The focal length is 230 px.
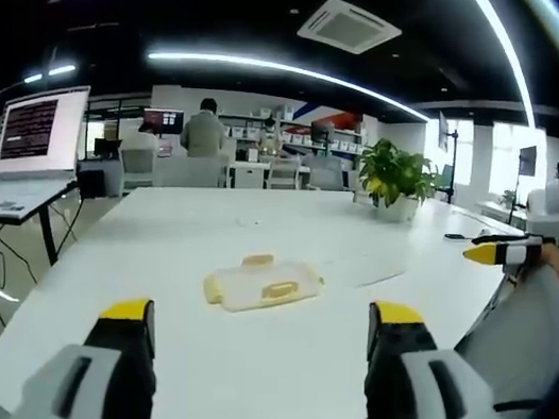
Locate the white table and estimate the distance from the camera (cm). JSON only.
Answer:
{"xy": [246, 234], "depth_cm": 59.2}

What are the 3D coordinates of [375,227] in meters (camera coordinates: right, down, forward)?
(0.349, 0.066, 0.760)

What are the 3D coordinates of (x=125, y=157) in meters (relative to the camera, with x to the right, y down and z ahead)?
(-1.636, -0.541, 1.945)

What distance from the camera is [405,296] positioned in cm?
35.0

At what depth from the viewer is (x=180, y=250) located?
451 millimetres

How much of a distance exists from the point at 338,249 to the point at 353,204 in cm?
60.8

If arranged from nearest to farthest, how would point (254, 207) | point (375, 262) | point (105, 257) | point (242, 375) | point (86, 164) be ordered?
point (242, 375) < point (105, 257) < point (375, 262) < point (254, 207) < point (86, 164)

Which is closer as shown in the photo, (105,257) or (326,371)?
(326,371)

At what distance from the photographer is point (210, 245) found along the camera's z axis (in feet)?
1.65

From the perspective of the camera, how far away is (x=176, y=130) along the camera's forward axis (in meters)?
2.98

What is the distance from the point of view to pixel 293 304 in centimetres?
32.7

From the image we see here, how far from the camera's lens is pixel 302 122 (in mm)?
6186

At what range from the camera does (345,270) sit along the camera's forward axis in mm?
446

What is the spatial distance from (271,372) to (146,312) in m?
0.18

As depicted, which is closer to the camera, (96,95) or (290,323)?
(290,323)

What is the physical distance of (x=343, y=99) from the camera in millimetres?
5913

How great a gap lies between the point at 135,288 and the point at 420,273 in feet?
1.89

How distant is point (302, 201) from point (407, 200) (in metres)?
0.49
